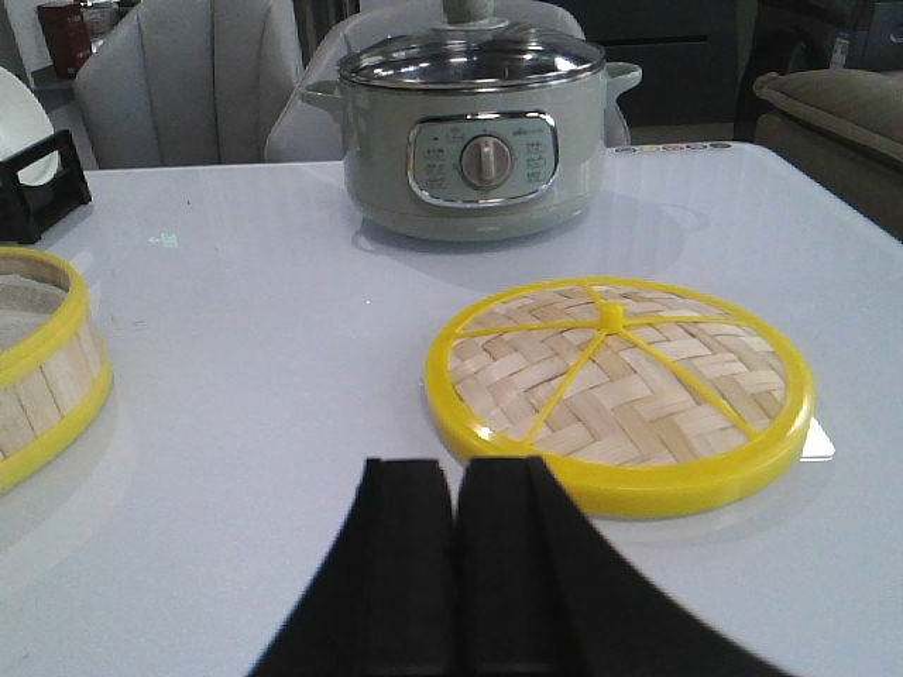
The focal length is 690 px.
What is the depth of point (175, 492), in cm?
35.9
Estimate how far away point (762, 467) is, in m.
0.333
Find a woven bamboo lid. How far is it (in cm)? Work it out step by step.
Pixel: (663, 402)
Opposite edges: (426, 380), (812, 412)
Size in the image = √((812 − 426)² + (412 − 380)²) = 387 px
Real size ≈ 20.6 cm
Depth = focal length × real size / size in the image = 690 × 20.6 / 387 = 36.7 cm
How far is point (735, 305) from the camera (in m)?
0.505
